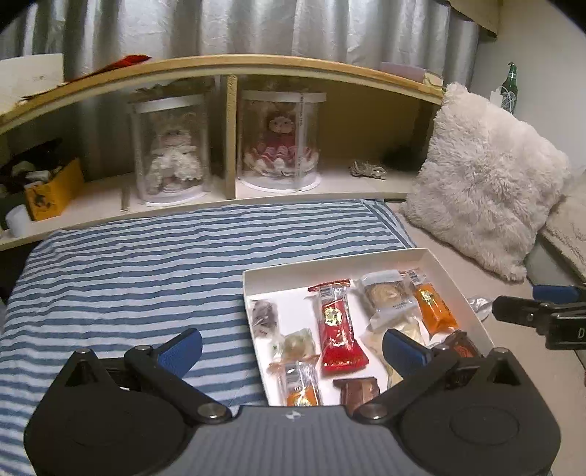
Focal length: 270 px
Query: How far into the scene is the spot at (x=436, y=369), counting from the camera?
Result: Estimated at 7.6 centimetres.
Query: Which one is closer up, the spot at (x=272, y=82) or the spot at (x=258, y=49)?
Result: The closer one is the spot at (x=272, y=82).
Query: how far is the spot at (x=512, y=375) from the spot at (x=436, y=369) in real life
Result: 3.1 centimetres or so.
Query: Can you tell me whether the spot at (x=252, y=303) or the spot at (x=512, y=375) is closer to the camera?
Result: The spot at (x=512, y=375) is nearer the lens.
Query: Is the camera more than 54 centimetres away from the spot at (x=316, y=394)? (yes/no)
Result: no
